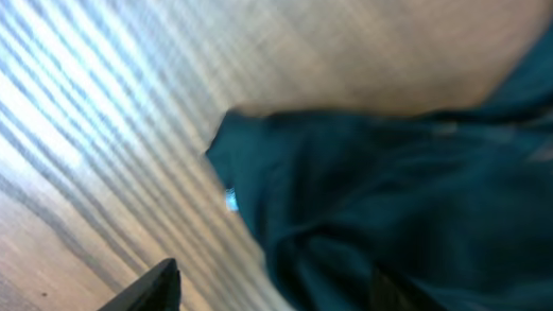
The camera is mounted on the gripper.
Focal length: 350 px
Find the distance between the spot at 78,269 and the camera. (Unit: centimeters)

Approximately 15.5 cm.

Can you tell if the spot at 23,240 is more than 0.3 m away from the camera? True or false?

False.

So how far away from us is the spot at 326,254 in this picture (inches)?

Approximately 5.5 in.

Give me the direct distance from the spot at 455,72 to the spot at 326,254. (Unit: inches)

Approximately 3.2 in.

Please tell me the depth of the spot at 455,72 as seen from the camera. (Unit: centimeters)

Approximately 11.6 cm.

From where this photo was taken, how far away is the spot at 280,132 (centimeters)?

Approximately 12.5 cm.

